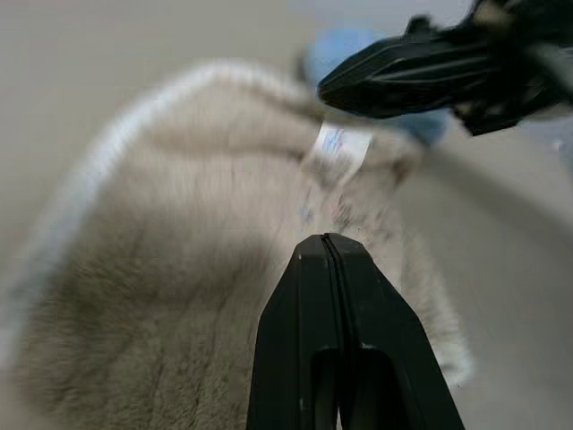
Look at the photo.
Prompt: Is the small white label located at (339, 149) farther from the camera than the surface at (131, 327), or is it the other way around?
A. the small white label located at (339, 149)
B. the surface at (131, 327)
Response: A

